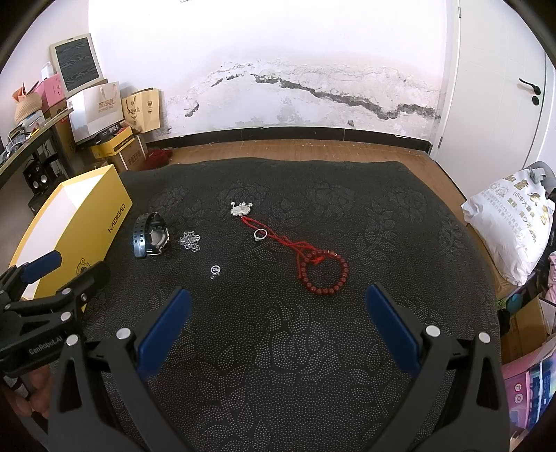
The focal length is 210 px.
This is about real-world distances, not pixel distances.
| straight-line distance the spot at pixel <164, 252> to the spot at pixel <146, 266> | 3.9 cm. |
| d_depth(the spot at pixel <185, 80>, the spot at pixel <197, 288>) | 92.3 cm. |
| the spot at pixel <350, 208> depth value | 35.2 cm. |
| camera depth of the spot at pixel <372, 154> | 138.3 cm. |
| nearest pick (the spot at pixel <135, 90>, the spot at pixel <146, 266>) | The spot at pixel <146, 266>. |
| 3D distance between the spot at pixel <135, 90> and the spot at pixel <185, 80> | 48.3 cm. |
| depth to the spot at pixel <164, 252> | 30.2 cm. |
